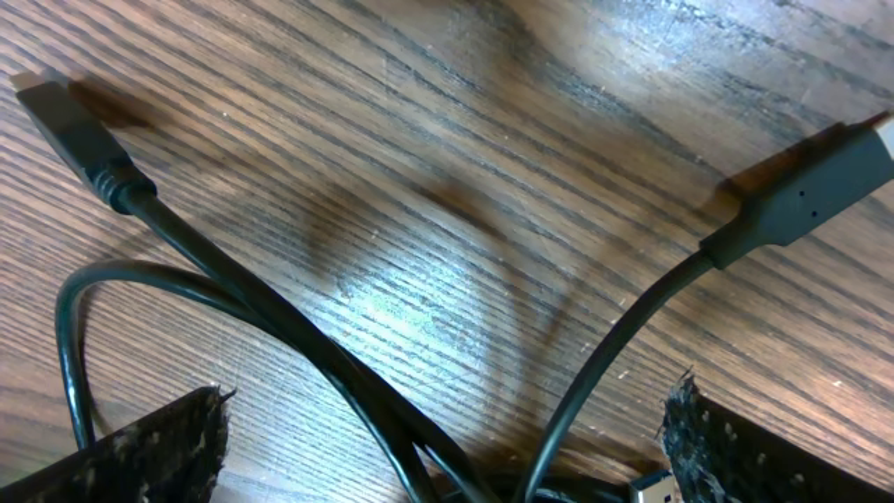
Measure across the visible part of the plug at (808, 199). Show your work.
Real size: about 1.2 cm
Edge pixels: (790, 172), (823, 221)
Size in pixels = sqrt((823 - 790)^2 + (221 - 172)^2) = 59 px
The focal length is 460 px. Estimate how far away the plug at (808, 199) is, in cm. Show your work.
Distance from the camera = focal length * real size / size in pixels = 460 * 1.2 / 59 = 9.4 cm
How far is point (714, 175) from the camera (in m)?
0.092
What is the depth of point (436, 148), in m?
0.099
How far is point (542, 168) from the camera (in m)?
0.097
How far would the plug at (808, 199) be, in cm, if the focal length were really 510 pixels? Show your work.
Distance from the camera = focal length * real size / size in pixels = 510 * 1.2 / 59 = 10.4 cm
